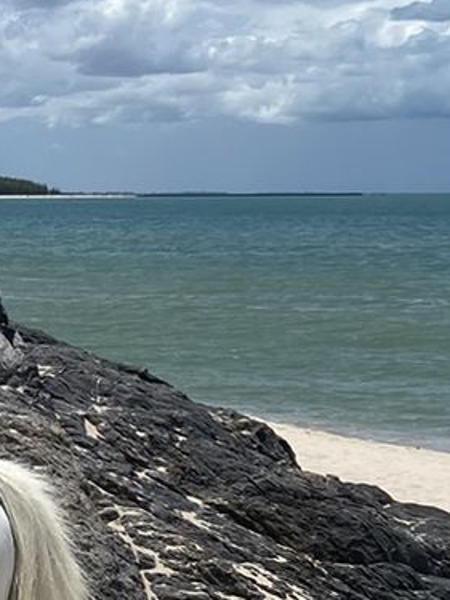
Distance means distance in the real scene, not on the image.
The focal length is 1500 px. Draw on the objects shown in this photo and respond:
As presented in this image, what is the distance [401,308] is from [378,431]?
1841 centimetres

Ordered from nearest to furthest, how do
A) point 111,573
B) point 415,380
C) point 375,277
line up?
1. point 111,573
2. point 415,380
3. point 375,277

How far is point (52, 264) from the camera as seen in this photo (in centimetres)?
5671

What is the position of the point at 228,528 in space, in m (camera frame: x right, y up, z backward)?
(0.01, -1.09, -7.17)

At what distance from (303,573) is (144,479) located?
892 millimetres

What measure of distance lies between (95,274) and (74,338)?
22086 millimetres

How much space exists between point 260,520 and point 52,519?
178 inches

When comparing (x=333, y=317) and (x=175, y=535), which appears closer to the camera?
(x=175, y=535)

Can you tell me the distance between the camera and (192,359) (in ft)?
83.9

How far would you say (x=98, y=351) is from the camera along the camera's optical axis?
26.2 meters

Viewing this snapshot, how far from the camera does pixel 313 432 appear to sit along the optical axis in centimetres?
1717

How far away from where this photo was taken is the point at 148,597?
249 inches

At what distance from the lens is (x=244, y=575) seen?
267 inches

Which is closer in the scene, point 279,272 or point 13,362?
point 13,362

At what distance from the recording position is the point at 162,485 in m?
7.41

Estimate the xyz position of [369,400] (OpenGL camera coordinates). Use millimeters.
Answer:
(1993, -1394, -20815)

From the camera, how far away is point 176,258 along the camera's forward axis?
210 ft

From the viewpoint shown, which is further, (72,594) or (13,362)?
(13,362)

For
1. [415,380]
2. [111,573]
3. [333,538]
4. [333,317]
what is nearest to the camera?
[111,573]

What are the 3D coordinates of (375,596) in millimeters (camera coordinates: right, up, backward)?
(749, -1475, -7530)

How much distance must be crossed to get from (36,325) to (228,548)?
23397 mm

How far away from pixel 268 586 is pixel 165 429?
1.33 m

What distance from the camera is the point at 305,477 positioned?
8.37 metres
